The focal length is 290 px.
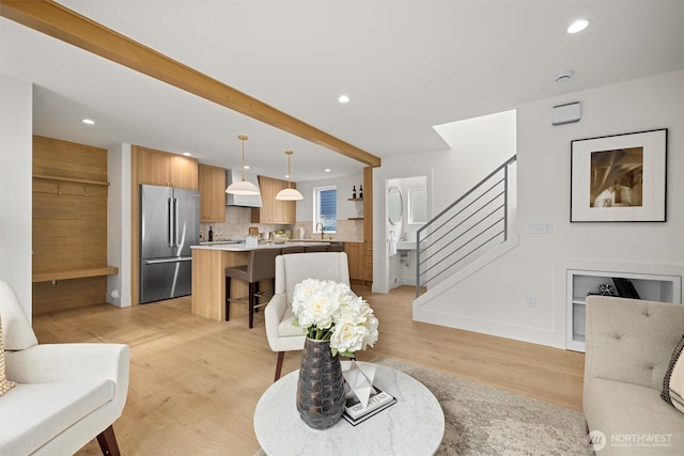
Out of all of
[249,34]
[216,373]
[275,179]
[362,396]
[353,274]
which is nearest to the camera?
[362,396]

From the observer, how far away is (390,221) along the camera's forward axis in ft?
18.9

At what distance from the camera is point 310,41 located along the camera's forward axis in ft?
6.54

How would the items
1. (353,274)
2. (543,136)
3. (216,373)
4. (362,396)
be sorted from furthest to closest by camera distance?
(353,274)
(543,136)
(216,373)
(362,396)

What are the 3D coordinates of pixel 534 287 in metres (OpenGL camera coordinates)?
(1.92, -0.60, -2.92)

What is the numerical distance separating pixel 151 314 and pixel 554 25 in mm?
5001

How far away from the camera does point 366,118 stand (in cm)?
334

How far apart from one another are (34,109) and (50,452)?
3549 millimetres

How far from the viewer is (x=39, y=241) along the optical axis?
3846mm

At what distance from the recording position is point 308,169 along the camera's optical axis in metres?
6.11

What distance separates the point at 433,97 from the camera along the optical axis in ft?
9.34

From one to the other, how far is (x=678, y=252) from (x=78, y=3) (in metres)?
4.54

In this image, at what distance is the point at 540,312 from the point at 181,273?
196 inches

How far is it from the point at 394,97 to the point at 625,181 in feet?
7.04

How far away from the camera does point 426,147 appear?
14.6 ft

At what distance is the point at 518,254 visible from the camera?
9.89ft

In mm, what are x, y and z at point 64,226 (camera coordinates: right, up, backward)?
(-3868, 15, -4090)

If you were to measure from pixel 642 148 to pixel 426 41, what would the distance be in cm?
209

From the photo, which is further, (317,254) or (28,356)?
(317,254)

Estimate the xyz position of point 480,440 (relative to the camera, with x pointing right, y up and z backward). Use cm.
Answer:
(73, -112, -154)

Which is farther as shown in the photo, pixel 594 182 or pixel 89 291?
pixel 89 291

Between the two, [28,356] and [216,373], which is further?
[216,373]

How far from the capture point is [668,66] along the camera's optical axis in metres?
2.31
